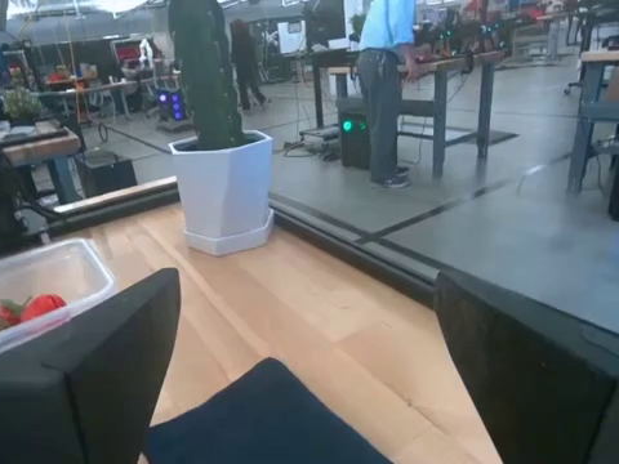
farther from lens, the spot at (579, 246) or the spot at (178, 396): the spot at (579, 246)
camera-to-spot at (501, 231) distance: 2.16 meters
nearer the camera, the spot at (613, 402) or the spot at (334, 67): the spot at (613, 402)
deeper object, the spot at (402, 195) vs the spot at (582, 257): the spot at (402, 195)
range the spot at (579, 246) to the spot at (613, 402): 2.21 meters
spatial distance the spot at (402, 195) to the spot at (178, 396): 2.45 meters
